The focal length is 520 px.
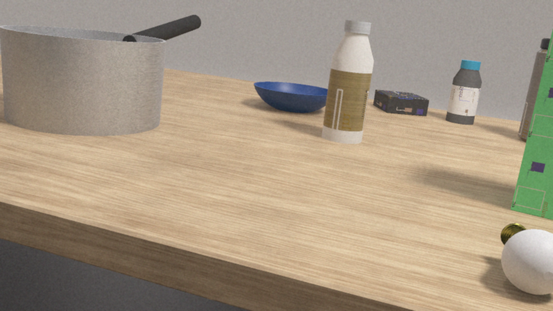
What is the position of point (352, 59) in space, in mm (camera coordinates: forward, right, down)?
(594, 86, -109)

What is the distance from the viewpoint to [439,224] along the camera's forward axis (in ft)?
1.264

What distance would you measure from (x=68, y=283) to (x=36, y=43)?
5.243ft

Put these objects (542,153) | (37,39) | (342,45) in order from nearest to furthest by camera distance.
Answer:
(542,153) → (37,39) → (342,45)

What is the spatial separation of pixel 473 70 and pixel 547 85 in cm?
44.9

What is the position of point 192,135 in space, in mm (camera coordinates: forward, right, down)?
(575, -92, -22)

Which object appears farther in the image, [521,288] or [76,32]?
[76,32]

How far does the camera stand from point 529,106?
29.16 inches

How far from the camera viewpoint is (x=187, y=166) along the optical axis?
459 millimetres

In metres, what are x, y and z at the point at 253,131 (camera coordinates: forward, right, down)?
(0.631, -0.027, -0.029)

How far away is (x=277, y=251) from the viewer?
311 mm

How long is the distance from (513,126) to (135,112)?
652 millimetres

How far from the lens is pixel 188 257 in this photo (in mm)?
305

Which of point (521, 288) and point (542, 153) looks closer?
point (521, 288)

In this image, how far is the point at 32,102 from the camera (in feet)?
1.684

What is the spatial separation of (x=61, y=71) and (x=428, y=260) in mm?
377

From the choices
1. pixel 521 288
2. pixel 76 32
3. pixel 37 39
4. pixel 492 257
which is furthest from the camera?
pixel 76 32

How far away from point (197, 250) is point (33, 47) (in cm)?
31.2

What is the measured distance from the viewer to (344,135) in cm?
61.6

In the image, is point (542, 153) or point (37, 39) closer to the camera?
point (542, 153)

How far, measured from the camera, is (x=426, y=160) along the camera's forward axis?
578 mm

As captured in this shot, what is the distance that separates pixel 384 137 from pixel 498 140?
0.189 metres

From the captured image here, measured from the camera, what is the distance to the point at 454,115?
854 mm
